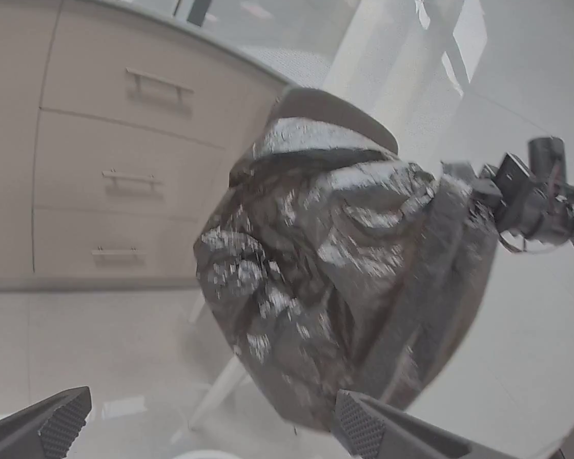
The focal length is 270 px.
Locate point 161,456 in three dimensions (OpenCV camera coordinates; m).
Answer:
(-0.251, 0.514, 0.417)

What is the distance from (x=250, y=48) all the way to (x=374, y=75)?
616 mm

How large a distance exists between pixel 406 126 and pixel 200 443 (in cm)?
140.1

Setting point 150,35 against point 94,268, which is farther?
point 94,268

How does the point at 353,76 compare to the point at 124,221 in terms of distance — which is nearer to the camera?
the point at 124,221

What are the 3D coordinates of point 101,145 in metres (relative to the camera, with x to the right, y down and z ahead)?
(-0.382, -0.197, 0.467)

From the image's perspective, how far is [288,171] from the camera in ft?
1.077

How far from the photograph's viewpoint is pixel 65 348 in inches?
18.93

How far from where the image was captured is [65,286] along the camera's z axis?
61.8 cm

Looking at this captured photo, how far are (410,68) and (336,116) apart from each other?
0.820m

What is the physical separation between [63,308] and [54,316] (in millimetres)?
42

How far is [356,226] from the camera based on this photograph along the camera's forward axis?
27.2cm

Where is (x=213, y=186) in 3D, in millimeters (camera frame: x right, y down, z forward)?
(-201, -125, 724)

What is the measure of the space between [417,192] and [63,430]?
30.2 cm

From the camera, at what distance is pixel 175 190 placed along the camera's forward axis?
65.2cm

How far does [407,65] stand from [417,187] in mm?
1229

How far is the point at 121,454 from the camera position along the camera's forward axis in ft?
1.199

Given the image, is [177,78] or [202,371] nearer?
[177,78]

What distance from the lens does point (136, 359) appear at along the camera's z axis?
1.937 ft

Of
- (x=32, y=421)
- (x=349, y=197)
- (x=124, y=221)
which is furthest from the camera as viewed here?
(x=124, y=221)

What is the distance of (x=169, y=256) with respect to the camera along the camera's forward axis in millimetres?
759

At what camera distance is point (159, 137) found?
547 millimetres

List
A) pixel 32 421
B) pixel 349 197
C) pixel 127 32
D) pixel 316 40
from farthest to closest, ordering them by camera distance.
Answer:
1. pixel 316 40
2. pixel 127 32
3. pixel 349 197
4. pixel 32 421
